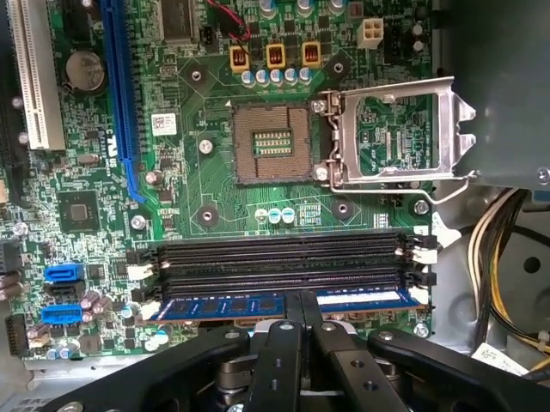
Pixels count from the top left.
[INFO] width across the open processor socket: 4.0cm
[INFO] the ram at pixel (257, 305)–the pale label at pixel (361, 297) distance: 5.4cm
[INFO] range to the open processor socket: 18.1cm
